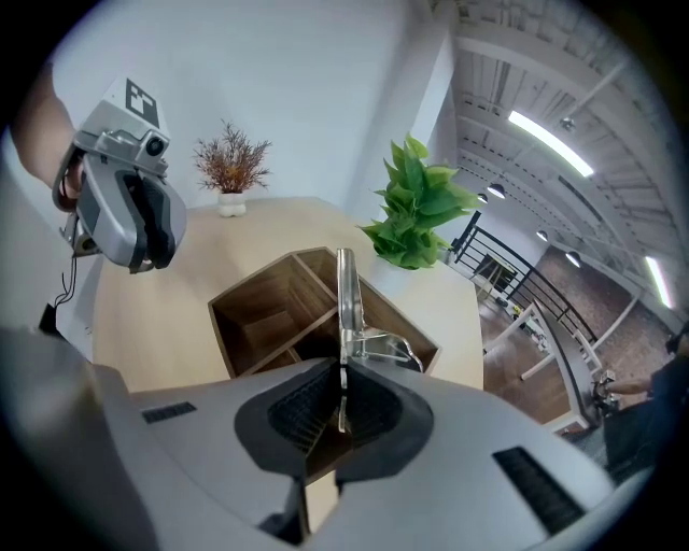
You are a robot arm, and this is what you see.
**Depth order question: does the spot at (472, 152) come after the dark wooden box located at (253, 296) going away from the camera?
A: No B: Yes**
B: Yes

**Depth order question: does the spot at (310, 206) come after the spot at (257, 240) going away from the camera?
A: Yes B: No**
A: Yes

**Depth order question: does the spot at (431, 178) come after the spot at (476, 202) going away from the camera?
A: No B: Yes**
B: Yes

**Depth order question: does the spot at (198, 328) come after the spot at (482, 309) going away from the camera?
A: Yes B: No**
B: No

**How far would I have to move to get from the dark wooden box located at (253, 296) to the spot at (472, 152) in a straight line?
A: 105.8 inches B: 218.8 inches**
B: 218.8 inches

